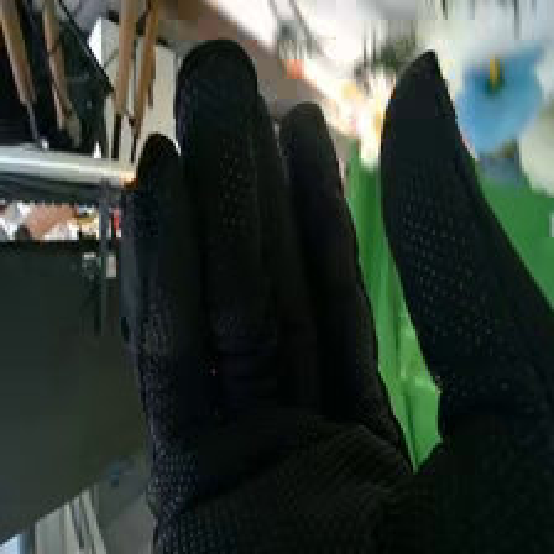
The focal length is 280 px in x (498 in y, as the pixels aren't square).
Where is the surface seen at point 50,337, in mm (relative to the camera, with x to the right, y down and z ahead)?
(-613, 94, 740)

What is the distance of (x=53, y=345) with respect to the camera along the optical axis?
745 millimetres

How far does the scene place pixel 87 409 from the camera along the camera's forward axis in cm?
81.2

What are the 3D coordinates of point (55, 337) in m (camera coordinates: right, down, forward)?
(-0.605, 0.095, 0.747)

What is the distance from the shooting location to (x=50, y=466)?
30.14 inches

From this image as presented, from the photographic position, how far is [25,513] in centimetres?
73.7

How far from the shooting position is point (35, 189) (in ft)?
2.462

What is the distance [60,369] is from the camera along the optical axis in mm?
760

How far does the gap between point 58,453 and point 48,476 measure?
0.121 ft

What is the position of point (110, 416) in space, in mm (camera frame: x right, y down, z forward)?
(-522, 245, 853)

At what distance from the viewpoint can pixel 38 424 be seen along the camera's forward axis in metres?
0.737

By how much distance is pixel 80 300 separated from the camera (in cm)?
77.9

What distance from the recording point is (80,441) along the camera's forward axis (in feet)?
2.647

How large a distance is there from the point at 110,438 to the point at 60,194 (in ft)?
1.418
